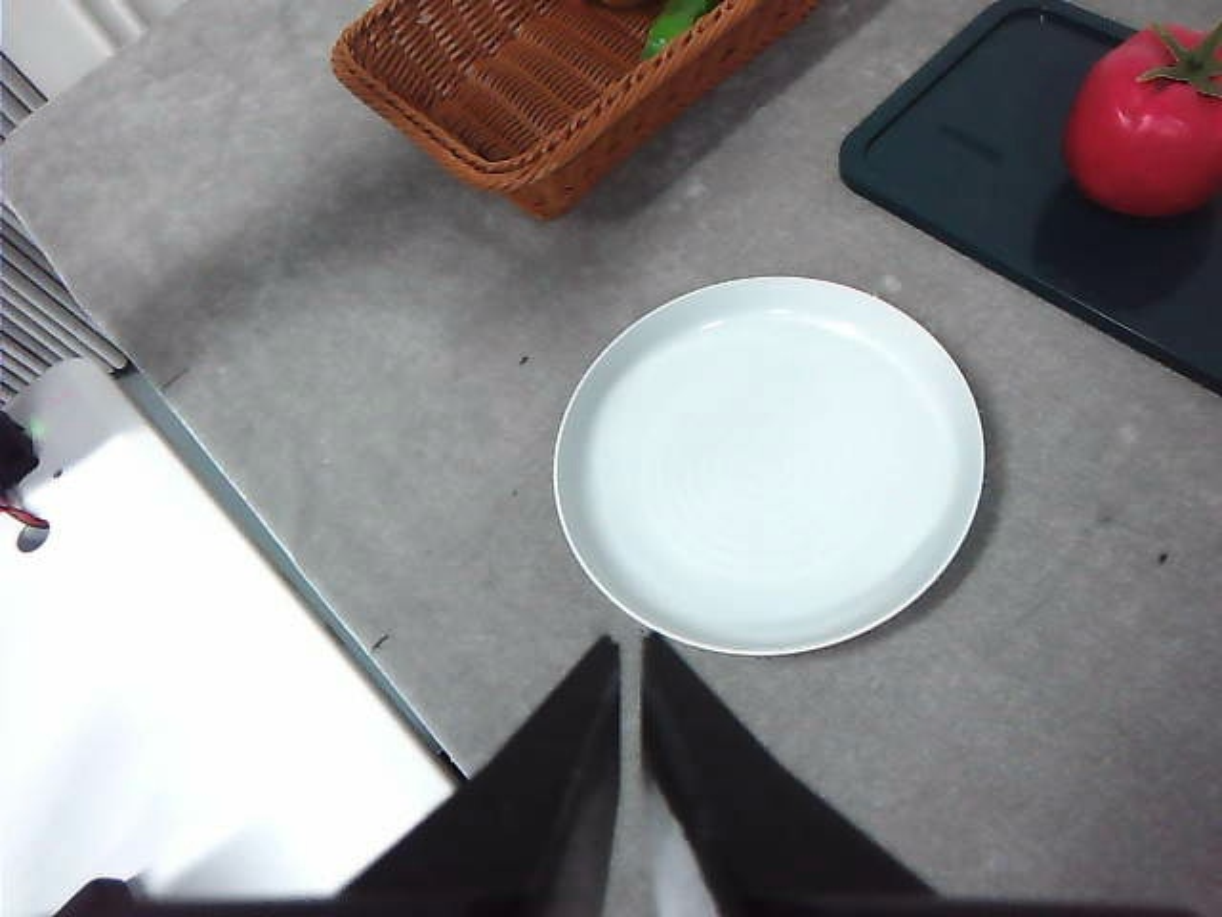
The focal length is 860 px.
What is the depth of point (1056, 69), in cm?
45.6
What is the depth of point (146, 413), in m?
0.502
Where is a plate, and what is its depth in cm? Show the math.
Location: (768, 461)
Edges: (554, 467), (984, 467)
Size in the image = 984 - 554 = 430 px
True size ≈ 18.7 cm
Depth = focal length · true size / size in the image = 860 · 18.7 / 430 = 37.4 cm
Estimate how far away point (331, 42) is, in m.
0.623
